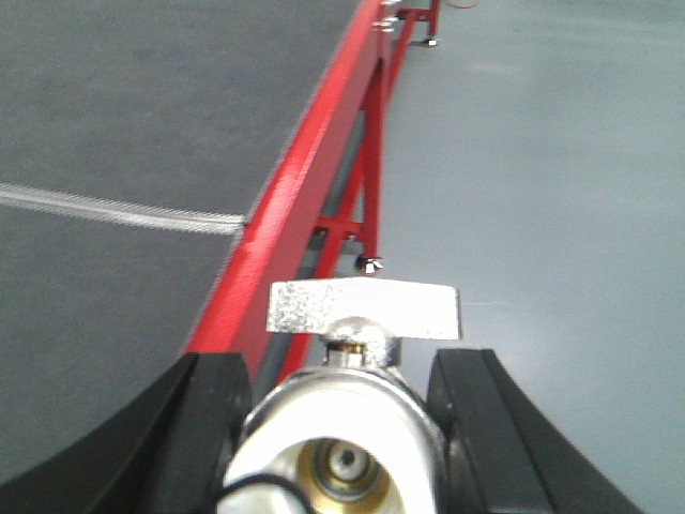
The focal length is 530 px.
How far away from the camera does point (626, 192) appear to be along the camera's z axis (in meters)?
1.62

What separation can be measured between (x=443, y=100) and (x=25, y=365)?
1814mm

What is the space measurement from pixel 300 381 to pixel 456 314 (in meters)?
0.09

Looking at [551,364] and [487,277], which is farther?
[487,277]

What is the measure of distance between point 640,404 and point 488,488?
134.0cm

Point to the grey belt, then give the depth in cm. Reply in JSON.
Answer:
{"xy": [130, 129], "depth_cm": 66.4}

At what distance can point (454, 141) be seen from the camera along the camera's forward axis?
1813 millimetres

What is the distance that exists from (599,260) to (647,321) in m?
0.20

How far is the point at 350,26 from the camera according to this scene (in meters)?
0.83

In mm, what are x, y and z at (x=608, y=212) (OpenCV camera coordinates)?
(825, -62, 1569)

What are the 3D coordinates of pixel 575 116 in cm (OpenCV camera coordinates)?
(87.1, -41.5, 187.9)

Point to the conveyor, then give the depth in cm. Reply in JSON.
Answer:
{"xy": [311, 182], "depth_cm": 61.6}

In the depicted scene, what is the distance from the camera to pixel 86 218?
547mm

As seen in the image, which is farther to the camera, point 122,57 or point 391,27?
point 391,27

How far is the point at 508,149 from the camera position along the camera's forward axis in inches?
69.88

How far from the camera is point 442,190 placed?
1.66 meters

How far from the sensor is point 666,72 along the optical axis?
2040 mm

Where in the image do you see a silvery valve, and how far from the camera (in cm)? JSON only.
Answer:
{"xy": [364, 311], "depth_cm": 15.6}

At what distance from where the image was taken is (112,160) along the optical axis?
62.6cm

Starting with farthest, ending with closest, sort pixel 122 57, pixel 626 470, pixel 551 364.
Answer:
pixel 551 364, pixel 626 470, pixel 122 57
